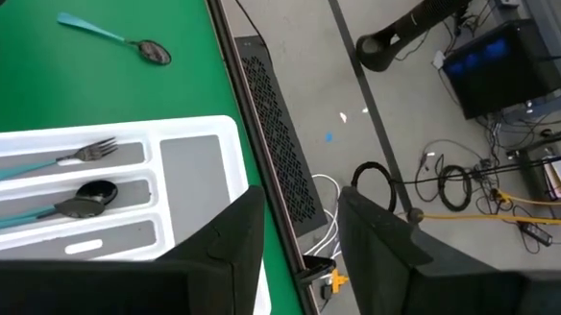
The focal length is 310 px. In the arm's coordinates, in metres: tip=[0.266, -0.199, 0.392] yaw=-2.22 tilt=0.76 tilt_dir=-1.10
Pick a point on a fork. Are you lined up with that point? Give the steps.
Fork: at (99, 150)
Going straight down, the gripper lands at: (179, 231)
Offset right in the picture ~ -0.121 m
Offset up in the picture ~ 0.108 m
Picture right, in the arm's axes = (cos(yaw), sin(yaw)) = (cos(-2.22), sin(-2.22)) = (-0.605, -0.797)
Picture up, in the arm's axes = (-sin(yaw), cos(yaw)) = (0.797, -0.605)
Move = offset right * picture right + offset up * picture up = -0.121 * (-0.605, -0.797) + 0.108 * (0.797, -0.605) = (0.159, 0.031) m
New position = tip + move = (0.266, -0.199) + (0.159, 0.031) = (0.425, -0.168) m
Length of the move = sqrt(0.159**2 + 0.031**2) = 0.162 m
Lined up (within 0.02 m)? 0.162 >= 0.02, so no
